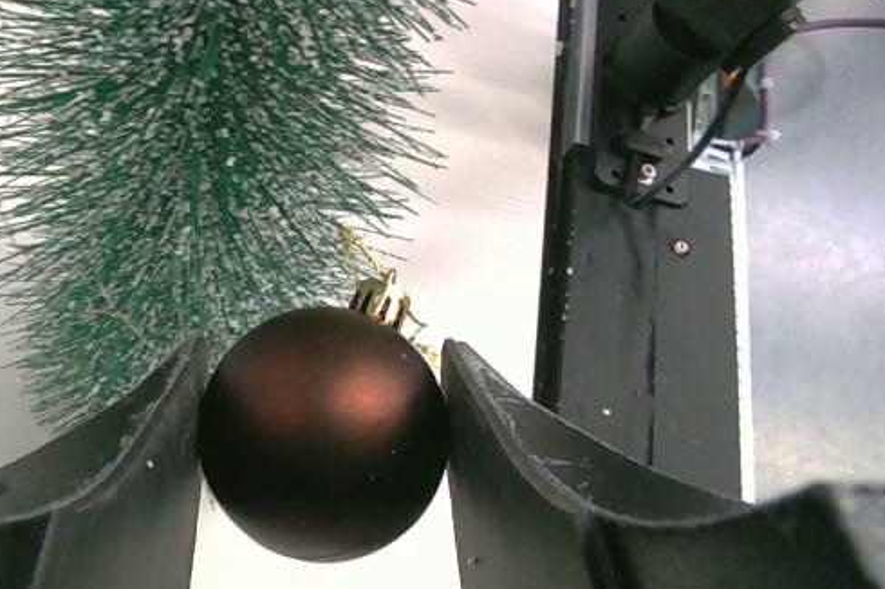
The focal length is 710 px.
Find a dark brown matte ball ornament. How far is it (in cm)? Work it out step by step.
Position in the image: (326, 432)
Endpoints: (234, 523), (413, 345)
Size in the image = √((413 − 234)² + (523 − 345)²) = 252 px
True size ≈ 4.6 cm
Depth = focal length × true size ÷ size in the image = 710 × 4.6 ÷ 252 = 13.0 cm
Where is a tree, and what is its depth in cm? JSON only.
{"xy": [210, 105], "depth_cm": 14.9}
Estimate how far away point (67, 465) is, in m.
0.08
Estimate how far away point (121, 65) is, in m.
0.15
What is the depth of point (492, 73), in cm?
50.4
